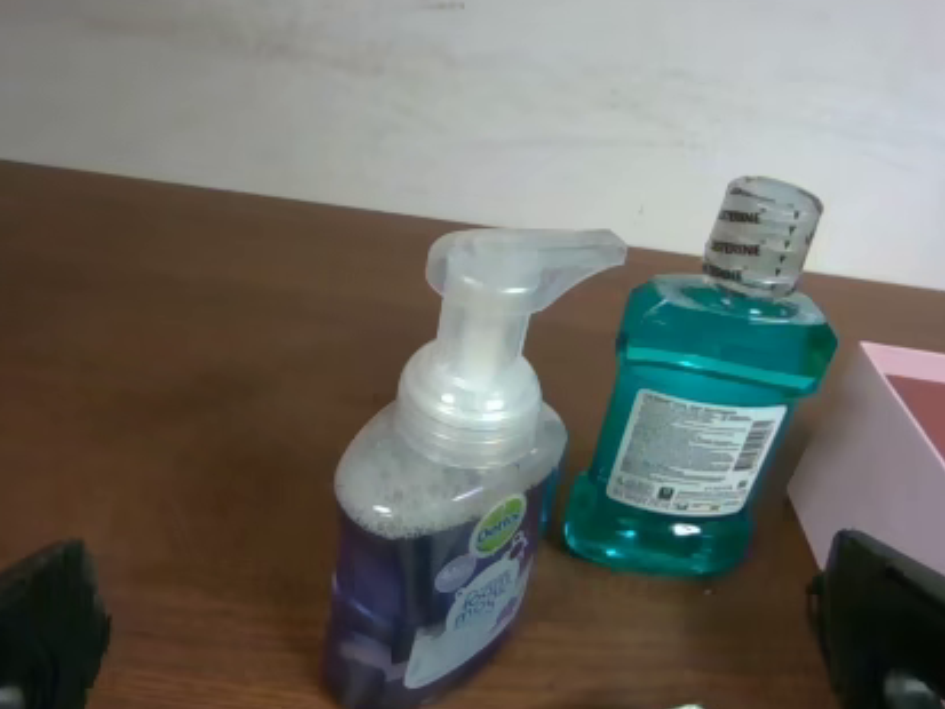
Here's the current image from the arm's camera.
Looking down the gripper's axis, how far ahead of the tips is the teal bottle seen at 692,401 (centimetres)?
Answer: 15.8 cm.
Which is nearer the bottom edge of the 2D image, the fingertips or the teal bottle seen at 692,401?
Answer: The fingertips.
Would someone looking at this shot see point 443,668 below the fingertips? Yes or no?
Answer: Yes.
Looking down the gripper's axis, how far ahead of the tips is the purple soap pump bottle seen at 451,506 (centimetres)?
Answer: 9.1 cm.
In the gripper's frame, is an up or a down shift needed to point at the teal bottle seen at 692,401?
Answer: Down.
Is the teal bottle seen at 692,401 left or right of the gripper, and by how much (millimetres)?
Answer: Right by 83 mm.
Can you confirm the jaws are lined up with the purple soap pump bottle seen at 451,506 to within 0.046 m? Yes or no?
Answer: No.
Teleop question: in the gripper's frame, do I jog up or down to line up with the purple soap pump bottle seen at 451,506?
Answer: Down.
